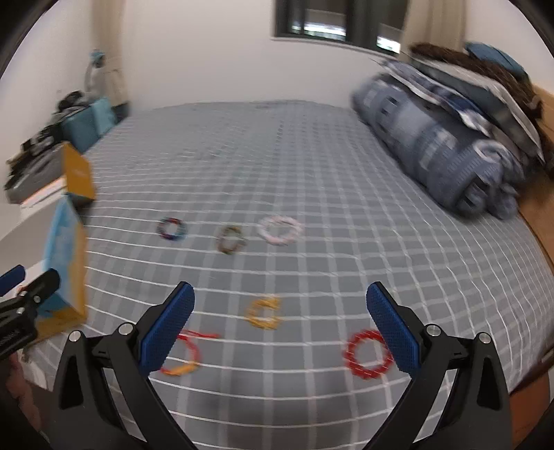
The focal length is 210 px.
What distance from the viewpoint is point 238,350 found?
227 mm

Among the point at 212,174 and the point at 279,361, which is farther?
the point at 212,174

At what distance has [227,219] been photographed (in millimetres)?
405

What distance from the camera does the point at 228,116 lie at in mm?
916

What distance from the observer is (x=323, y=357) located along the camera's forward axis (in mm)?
226

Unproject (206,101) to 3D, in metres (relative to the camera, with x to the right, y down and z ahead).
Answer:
(-0.446, -0.719, 1.028)

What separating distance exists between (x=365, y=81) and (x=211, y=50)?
2.798 feet

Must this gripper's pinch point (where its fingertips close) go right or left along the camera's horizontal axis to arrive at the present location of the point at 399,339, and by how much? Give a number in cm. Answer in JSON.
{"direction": "right", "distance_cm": 4.8}

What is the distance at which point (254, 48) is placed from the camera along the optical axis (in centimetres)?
83.0

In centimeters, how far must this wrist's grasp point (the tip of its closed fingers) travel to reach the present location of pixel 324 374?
17.1

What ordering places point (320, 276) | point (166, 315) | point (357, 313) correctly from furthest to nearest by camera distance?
1. point (320, 276)
2. point (357, 313)
3. point (166, 315)

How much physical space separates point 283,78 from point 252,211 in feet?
3.040

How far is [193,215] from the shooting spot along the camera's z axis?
16.21 inches

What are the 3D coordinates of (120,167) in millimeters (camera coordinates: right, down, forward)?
(-594, -211, 593)

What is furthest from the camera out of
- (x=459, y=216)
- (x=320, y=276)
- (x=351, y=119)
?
(x=351, y=119)

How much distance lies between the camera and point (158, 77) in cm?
88.7

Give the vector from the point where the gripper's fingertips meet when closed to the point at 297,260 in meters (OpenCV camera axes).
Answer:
(0.022, 0.020, 0.211)

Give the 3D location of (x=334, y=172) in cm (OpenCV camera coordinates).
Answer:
(15.0, -15.2, 59.3)

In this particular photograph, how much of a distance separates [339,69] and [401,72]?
0.411m

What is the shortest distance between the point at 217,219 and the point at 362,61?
3.694 feet

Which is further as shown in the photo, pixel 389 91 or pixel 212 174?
pixel 389 91

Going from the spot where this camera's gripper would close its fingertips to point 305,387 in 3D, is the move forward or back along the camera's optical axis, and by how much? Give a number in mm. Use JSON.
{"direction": "forward", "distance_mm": 65}

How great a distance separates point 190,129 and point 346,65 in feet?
2.865

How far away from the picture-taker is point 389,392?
0.179m

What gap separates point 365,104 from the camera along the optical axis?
32.74 inches

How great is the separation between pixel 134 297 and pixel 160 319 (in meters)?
0.271

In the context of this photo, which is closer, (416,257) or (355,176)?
(416,257)
